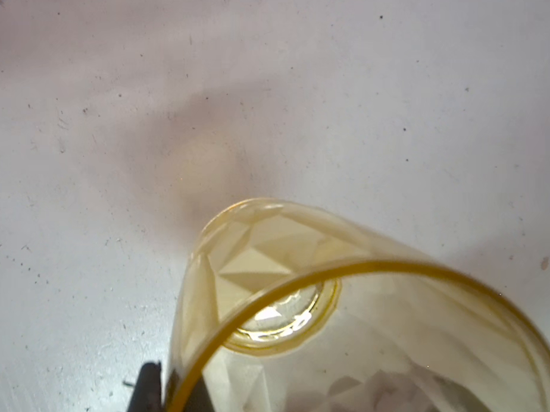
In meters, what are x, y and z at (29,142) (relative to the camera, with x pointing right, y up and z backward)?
(-0.106, 0.025, -0.152)

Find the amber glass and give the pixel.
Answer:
(365, 368)

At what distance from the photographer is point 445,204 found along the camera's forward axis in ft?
0.852

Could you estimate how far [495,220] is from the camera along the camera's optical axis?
0.278 m

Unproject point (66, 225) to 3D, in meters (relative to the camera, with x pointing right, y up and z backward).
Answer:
(-0.094, -0.009, -0.167)

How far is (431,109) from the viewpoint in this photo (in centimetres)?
24.2

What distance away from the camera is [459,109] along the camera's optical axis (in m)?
0.250

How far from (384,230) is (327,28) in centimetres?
10.7

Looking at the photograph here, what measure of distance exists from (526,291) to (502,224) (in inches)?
1.87

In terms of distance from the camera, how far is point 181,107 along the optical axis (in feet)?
0.591

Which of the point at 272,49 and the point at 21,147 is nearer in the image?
the point at 21,147

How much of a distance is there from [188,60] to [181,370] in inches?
5.17

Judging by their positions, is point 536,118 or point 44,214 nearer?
point 44,214

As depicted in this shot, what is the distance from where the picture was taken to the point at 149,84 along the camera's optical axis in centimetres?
17.1

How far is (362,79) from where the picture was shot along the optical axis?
0.721ft

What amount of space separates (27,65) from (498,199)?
0.267m

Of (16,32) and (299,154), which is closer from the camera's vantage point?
(16,32)

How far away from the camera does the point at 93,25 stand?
15.5cm
